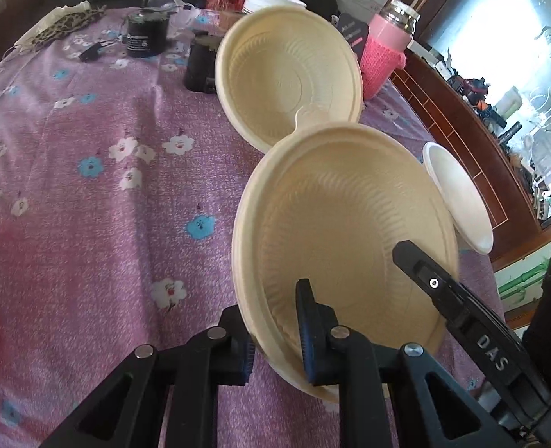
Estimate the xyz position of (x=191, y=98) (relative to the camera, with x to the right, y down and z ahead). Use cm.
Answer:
(-8.2, -12.2, 20.2)

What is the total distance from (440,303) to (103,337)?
190 mm

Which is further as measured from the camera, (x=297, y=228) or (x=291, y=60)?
(x=291, y=60)

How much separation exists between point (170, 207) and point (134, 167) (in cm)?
4.2

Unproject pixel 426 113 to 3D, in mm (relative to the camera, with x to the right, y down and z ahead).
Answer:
(665, -487, 822)

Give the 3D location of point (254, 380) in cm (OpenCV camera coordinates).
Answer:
(-1.3, 9.1, 11.8)

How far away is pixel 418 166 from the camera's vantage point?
0.136 metres

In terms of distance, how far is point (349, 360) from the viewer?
0.209ft

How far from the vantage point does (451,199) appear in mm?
277

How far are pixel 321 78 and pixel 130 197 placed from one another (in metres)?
0.209

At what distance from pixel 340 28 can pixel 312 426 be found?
407 millimetres

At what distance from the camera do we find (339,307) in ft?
0.453

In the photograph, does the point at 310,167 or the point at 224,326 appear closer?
the point at 224,326

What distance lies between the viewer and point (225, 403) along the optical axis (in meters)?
0.106

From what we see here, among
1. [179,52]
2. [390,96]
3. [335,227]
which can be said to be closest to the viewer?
[335,227]

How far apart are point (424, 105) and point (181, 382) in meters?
1.184

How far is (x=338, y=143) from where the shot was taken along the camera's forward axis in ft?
0.414

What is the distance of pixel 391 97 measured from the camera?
1.296 ft

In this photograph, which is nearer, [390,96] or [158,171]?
[158,171]

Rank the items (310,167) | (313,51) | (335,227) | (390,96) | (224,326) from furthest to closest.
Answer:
1. (390,96)
2. (313,51)
3. (335,227)
4. (310,167)
5. (224,326)

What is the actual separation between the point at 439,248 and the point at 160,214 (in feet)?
0.619

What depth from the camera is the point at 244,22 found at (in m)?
0.134

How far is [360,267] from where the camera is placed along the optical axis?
0.494 ft
